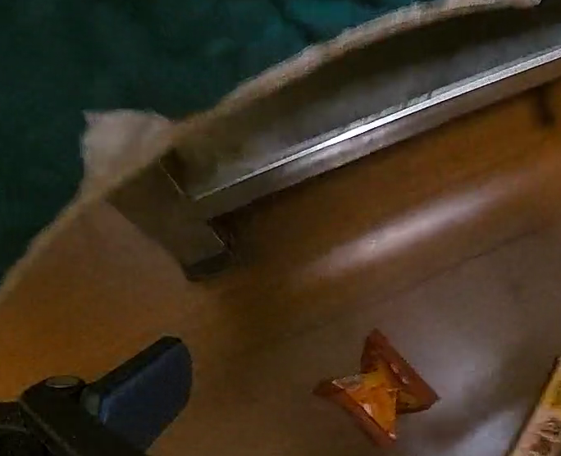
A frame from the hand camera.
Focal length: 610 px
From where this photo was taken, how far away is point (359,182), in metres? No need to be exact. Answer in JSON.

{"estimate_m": 0.38}

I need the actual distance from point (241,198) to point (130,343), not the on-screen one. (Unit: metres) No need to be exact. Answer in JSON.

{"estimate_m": 0.13}

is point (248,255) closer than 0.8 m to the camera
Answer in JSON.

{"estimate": true}

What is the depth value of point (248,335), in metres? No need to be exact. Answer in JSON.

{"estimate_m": 0.37}

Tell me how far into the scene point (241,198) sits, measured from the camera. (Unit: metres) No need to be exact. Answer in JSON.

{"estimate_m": 0.31}

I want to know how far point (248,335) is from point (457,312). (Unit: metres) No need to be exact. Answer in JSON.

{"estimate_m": 0.13}

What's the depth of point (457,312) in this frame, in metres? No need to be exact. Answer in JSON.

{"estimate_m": 0.35}

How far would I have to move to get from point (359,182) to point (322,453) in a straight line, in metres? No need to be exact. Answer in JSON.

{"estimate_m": 0.17}

